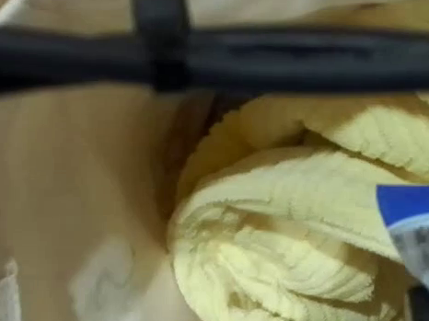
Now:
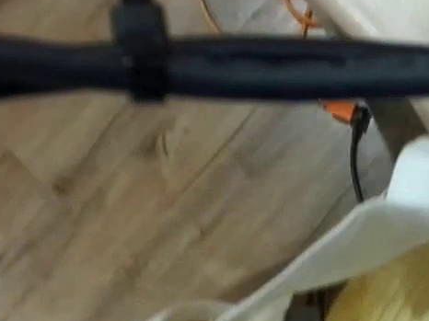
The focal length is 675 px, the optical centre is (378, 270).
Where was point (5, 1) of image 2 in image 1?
out of view
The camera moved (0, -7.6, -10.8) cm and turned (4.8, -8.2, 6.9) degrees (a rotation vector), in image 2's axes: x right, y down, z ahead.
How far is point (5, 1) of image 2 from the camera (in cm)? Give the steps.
Match in image 1: out of view, so can't triangulate
Estimated depth ≈ 119.0 cm
